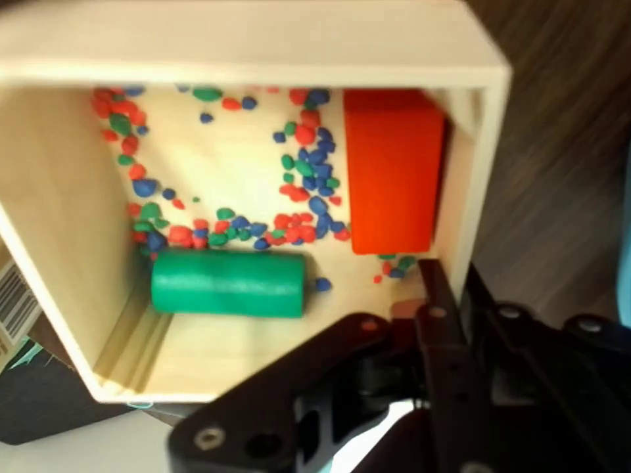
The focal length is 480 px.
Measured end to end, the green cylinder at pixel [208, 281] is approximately 6.1 centimeters.
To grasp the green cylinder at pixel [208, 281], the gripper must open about 2.6 centimeters.
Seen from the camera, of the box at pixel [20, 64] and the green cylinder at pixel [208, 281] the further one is the green cylinder.
